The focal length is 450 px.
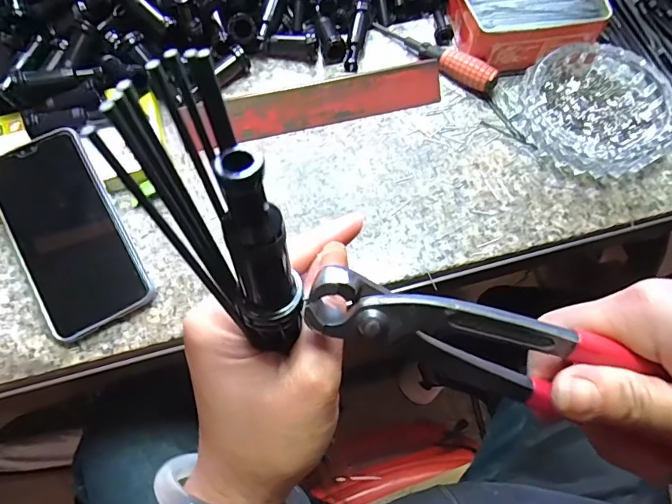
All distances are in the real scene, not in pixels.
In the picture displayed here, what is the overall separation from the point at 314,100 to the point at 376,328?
0.290 metres

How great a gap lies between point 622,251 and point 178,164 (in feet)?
3.478

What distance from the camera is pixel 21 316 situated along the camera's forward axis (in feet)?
1.114

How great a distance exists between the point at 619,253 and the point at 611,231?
33.06 inches

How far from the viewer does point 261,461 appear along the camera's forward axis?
0.169 m

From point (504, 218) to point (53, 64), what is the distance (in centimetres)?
41.2

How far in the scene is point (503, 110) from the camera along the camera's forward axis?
41.4 cm

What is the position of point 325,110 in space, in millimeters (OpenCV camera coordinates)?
(-9, -126, 403)

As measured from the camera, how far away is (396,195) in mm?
379

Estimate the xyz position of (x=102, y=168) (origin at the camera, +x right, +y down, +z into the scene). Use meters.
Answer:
(-0.187, -0.066, 0.361)

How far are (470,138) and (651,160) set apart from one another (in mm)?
146

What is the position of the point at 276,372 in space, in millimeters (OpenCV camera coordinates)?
(-23, 46, 172)

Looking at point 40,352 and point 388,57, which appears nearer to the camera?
point 40,352

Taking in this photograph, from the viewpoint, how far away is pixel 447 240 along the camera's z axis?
361mm

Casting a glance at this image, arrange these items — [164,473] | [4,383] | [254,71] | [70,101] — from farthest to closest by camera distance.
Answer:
[254,71] > [70,101] > [4,383] > [164,473]

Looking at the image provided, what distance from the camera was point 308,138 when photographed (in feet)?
1.319

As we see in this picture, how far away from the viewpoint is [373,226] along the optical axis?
36.6cm

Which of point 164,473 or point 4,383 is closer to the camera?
point 164,473

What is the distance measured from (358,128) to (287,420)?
296 millimetres

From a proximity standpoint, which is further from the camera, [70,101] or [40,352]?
[70,101]

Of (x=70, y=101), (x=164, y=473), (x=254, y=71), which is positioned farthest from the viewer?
(x=254, y=71)

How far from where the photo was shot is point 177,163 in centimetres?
39.2

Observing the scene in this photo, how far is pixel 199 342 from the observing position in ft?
0.570
